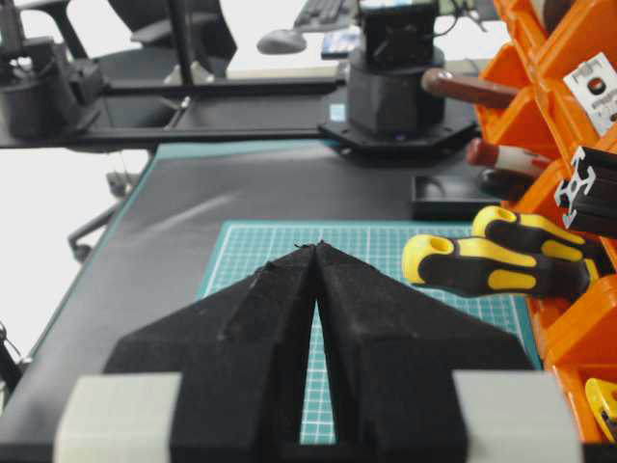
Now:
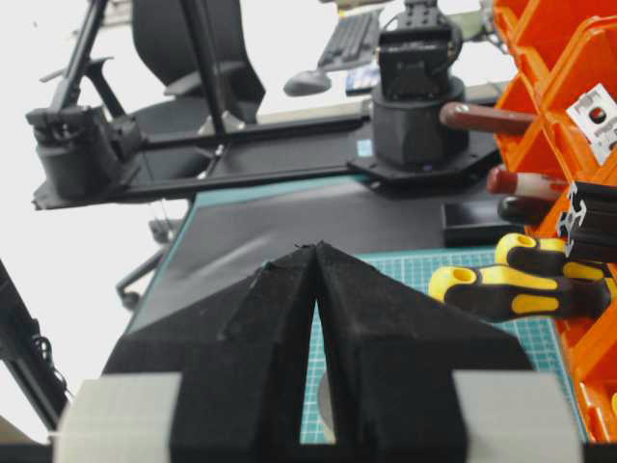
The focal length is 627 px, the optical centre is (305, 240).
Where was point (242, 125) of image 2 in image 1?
[211, 78]
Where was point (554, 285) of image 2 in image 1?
[533, 263]
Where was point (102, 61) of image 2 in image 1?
[67, 0]
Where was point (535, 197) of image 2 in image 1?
[516, 171]
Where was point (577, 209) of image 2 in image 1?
[584, 177]
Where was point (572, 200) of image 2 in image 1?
[577, 166]
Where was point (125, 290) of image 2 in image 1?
[77, 243]
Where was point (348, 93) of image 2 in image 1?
[323, 55]
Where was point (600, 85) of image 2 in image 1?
[601, 54]
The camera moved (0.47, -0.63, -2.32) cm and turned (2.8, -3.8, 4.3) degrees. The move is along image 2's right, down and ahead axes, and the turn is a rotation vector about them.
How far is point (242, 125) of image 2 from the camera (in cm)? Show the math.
In image 1: (211, 78)
Lens distortion: small
Corrected for the turn = (211, 78) rotated by (-2.8, 3.8, -4.3) degrees = (243, 117)
Parallax in y = 117 - 125 = -8 px, too small to triangulate
Estimated depth ≈ 92.1 cm
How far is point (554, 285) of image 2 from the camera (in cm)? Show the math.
In image 1: (533, 263)
Lens distortion: small
Corrected for the turn = (533, 263) rotated by (-2.8, 3.8, -4.3) degrees = (584, 275)
Parallax in x = 584 - 554 = 30 px
Pixels from centre = 584 - 305 = 279 px
Depth = (focal length * move right - pixels from centre * move ahead) / parallax = (627 * 0.47 - 279 * (-2.32)) / 30 = (294.69 - (-647.28)) / 30 = 941.97 / 30 = 31.4 cm
